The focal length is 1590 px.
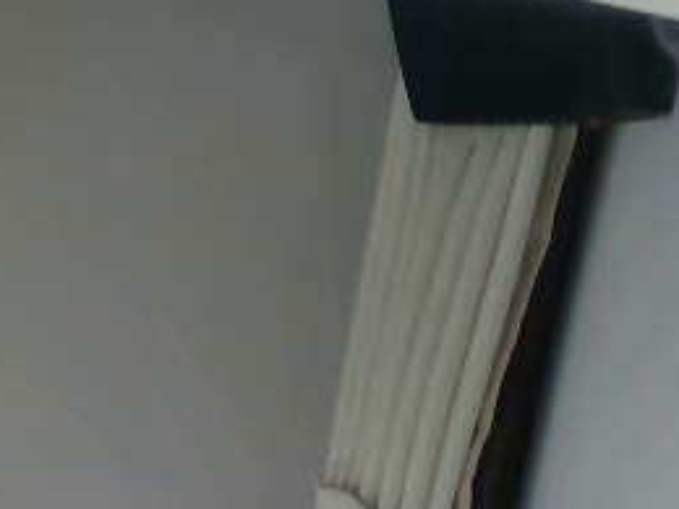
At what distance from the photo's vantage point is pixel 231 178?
1381 mm

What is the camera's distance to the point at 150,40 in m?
1.38

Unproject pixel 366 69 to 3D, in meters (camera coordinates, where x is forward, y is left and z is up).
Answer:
(1.394, -0.024, 0.161)

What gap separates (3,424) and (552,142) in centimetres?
53.5

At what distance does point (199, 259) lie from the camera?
4.516 ft

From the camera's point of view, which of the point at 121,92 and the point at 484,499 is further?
the point at 121,92

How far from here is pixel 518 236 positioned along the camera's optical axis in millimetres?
1152

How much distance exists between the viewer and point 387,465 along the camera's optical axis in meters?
1.21

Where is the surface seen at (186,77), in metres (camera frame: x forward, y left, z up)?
(1.381, 0.132, 0.154)

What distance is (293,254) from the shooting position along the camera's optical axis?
1.38m

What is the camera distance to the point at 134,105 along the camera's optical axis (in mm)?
1376

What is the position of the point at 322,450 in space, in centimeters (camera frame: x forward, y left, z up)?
(139.0, 1.5, -17.1)

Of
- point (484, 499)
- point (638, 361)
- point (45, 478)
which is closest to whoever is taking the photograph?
point (638, 361)

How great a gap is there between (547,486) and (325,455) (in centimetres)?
31.4

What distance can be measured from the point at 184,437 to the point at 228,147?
10.00 inches

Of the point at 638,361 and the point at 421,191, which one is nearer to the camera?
the point at 638,361

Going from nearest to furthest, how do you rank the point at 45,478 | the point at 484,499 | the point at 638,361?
1. the point at 638,361
2. the point at 484,499
3. the point at 45,478

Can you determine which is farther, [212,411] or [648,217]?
[212,411]

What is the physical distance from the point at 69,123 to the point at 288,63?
0.643ft

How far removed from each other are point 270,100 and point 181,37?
9.3 cm

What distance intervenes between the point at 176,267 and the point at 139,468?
17.6cm

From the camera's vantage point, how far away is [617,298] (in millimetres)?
1048

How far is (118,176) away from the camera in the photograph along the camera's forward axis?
137.3 cm
